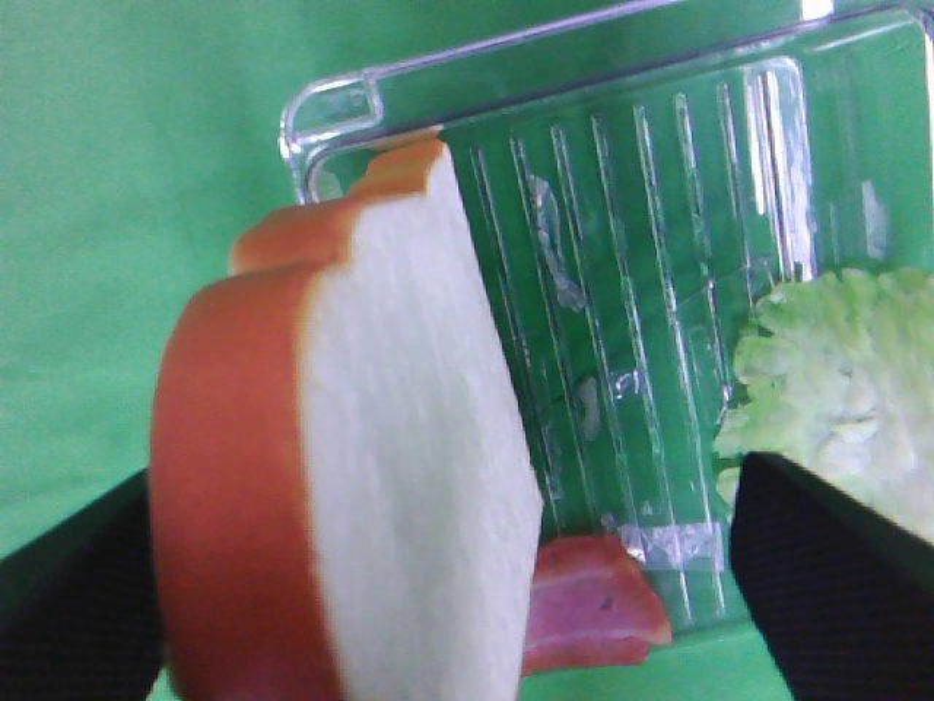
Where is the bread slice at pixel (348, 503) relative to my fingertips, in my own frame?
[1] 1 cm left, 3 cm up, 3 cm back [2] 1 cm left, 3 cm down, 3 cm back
1
